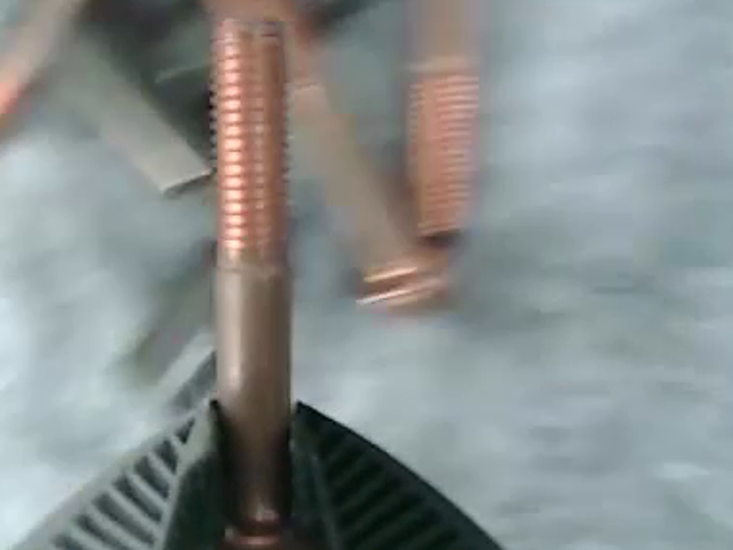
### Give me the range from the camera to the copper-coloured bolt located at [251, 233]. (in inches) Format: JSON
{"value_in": 4.7}

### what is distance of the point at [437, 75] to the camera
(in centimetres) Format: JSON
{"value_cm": 14.5}

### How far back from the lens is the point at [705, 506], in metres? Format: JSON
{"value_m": 0.165}

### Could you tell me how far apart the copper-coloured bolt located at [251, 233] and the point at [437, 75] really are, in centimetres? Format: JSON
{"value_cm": 4.6}

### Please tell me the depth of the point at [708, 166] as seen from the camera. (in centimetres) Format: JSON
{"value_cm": 14.5}

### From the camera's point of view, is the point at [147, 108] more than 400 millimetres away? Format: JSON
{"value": false}

